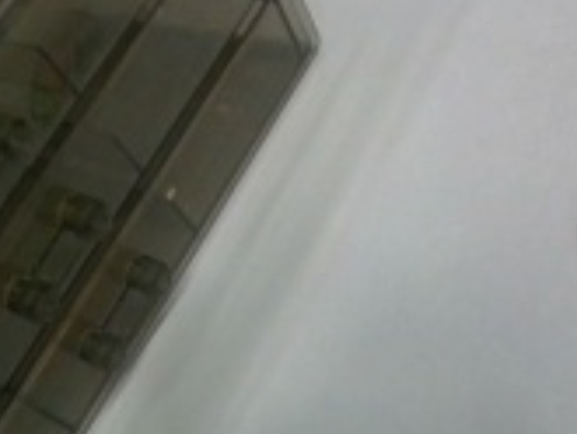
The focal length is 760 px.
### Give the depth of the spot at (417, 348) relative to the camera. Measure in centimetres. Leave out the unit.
20.2

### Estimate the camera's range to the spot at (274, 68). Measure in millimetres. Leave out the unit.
254

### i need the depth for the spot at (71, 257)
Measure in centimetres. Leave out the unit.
18.7

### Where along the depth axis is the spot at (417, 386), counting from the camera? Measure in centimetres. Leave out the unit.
19.6

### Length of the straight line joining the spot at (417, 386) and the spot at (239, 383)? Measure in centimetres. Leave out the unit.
4.8

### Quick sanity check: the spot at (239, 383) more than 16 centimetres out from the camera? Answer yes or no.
Yes.

